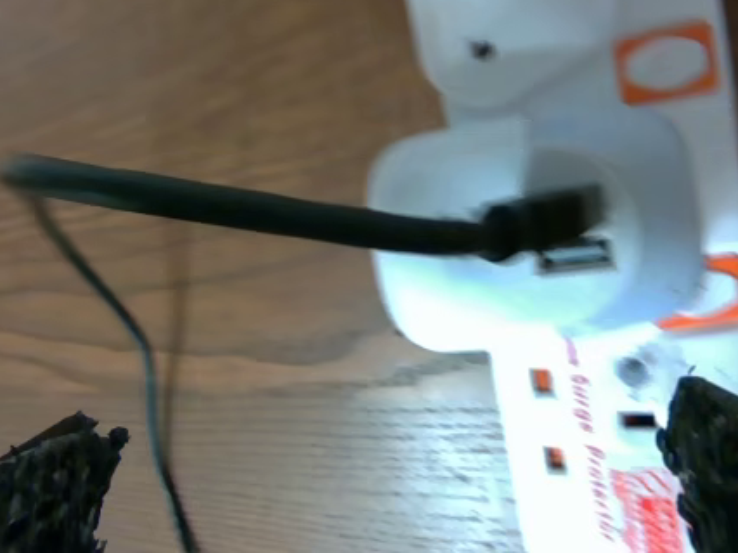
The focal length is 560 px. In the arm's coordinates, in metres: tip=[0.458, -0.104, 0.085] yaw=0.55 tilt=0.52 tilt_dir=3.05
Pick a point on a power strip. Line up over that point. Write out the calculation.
Power strip: pixel (569, 21)
Where the gripper would land: (487, 314)
Gap right in the picture ≈ 0.024 m
Gap up in the picture ≈ 0.081 m
Picture right, in the arm's axes = (cos(yaw), sin(yaw)) = (cos(0.55), sin(0.55)) = (0.853, 0.523)
Picture up, in the arm's axes = (-sin(yaw), cos(yaw)) = (-0.523, 0.853)
Move = gap right * picture right + gap up * picture up = 0.024 * (0.853, 0.523) + 0.081 * (-0.523, 0.853) = (-0.022, 0.082) m
Goal = tip + move = (0.458, -0.104) + (-0.022, 0.082) = (0.436, -0.022) m
Length of the move = sqrt((-0.022)^2 + 0.082^2) = 0.085 m
Already lined up (within 0.02 m)? 0.085 >= 0.02, so no
